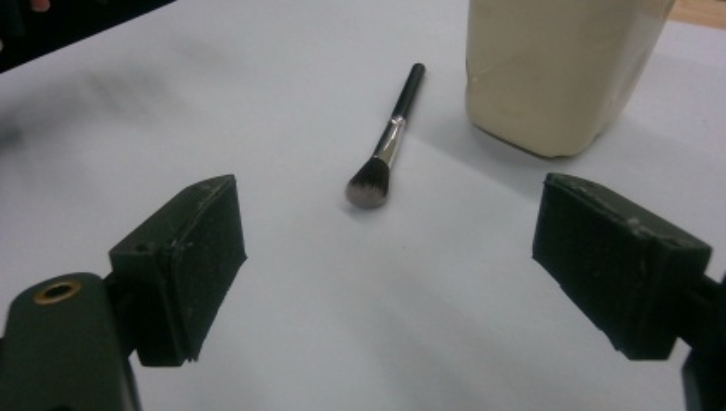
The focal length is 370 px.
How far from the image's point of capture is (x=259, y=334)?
18.0 cm

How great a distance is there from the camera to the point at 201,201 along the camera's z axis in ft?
0.271

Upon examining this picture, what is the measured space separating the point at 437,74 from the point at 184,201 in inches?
10.46

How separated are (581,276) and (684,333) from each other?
0.82 inches

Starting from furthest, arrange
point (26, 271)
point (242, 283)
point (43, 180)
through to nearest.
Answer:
point (43, 180) → point (26, 271) → point (242, 283)

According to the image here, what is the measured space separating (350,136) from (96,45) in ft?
1.371

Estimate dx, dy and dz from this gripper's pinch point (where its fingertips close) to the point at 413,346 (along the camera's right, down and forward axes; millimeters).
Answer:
(14, 54, 51)

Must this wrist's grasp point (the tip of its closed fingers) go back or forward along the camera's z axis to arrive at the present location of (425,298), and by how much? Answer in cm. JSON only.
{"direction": "forward", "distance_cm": 6.5}

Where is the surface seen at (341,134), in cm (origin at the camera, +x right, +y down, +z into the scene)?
(-1.5, -5.3, 27.3)

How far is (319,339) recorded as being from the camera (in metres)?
0.173

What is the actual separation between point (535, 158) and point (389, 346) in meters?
0.143

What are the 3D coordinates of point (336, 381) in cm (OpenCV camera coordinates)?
(-1.1, 7.5, 15.9)

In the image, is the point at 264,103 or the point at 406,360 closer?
the point at 406,360

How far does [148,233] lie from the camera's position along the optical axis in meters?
0.070

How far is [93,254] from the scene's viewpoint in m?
0.235

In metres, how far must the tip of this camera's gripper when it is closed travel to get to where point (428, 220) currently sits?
0.100

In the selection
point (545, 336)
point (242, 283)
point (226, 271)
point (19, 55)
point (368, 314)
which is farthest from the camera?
point (19, 55)

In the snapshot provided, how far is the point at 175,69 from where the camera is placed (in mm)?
391

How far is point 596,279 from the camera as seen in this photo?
0.083m

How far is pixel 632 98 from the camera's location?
24.8cm

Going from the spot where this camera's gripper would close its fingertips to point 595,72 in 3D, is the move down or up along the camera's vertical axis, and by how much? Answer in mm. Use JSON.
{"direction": "up", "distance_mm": 72}

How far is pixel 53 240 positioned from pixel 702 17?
0.558 m

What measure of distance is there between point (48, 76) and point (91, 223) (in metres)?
0.299

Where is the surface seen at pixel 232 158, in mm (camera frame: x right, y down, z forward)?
(-96, -36, 276)

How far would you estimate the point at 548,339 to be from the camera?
155 millimetres

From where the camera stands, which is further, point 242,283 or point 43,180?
point 43,180

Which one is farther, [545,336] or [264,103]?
[264,103]
